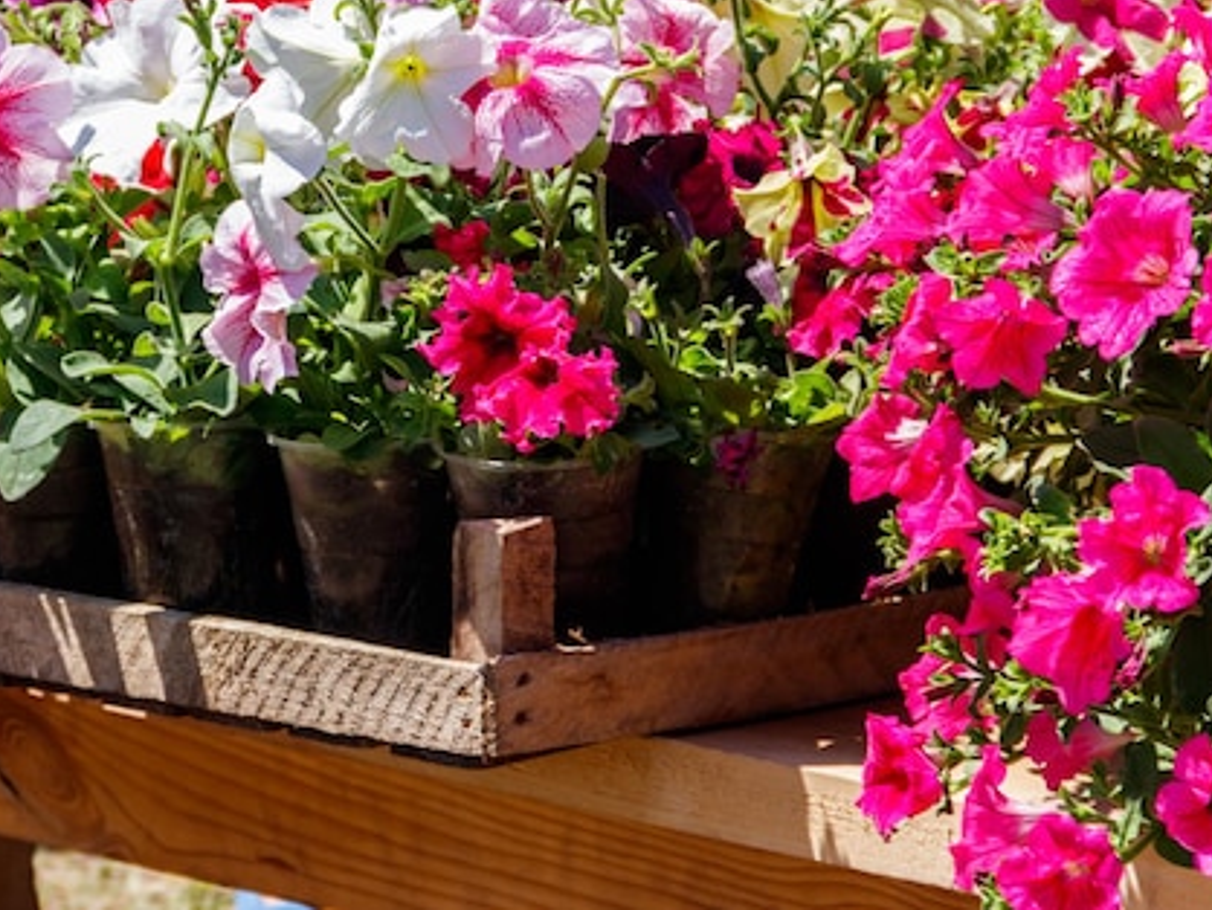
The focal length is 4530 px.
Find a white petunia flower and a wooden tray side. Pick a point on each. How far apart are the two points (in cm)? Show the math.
White petunia flower: pixel (416, 91), depth ≈ 171.7 cm
Wooden tray side: pixel (201, 665), depth ≈ 184.3 cm
Difference across the image ≈ 24.3 cm
Depth difference = 184.3 − 171.7 = 12.6 cm
Straight-line distance = √(difference across the image² + depth difference²) = √(24.3² + 12.6²) = 27.4 cm
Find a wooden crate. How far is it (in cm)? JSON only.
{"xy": [389, 685], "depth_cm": 177.1}
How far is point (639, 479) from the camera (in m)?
1.823
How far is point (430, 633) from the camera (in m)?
1.827
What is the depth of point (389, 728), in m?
1.769
